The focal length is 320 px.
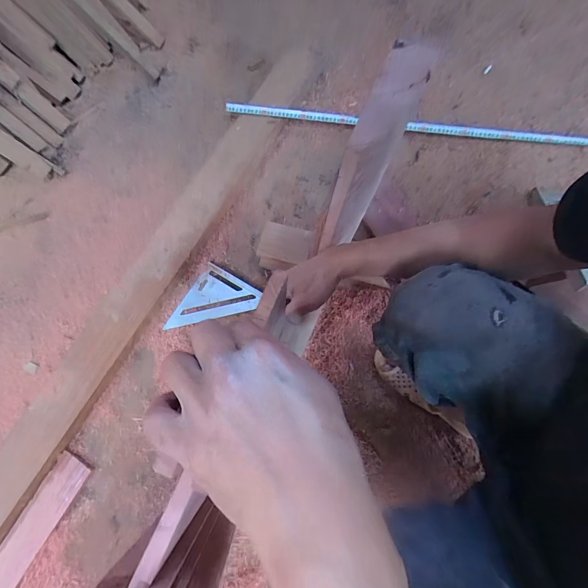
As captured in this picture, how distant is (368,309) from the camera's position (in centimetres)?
69.9

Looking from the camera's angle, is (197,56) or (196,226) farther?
(197,56)

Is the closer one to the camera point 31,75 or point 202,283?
point 202,283

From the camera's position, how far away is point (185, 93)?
0.917 meters

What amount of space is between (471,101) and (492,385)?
870mm

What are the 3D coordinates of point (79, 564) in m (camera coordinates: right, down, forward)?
(-0.409, 0.515, 0.535)

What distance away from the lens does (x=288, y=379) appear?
0.527ft

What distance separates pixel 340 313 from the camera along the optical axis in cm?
69.2

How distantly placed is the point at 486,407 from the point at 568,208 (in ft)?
0.692

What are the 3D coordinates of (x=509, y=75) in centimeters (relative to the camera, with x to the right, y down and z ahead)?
(56.2, -57.1, 92.7)

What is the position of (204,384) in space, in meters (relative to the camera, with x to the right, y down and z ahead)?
(-0.049, 0.049, 0.163)

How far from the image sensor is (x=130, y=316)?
648 mm

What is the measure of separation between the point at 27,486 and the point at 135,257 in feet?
1.705

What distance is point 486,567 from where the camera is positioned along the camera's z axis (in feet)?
1.025

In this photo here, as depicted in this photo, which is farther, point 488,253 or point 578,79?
point 578,79

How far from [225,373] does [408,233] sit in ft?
1.108

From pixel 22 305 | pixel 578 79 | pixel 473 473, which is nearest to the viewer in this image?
pixel 473 473

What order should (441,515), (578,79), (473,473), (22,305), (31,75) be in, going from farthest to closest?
(578,79), (31,75), (22,305), (473,473), (441,515)

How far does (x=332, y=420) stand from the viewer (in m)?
0.158

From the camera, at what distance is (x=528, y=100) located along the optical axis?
88.7 cm

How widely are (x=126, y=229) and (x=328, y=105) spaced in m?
0.632

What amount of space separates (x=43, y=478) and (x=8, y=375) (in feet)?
0.803

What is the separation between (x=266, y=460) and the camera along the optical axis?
0.460ft
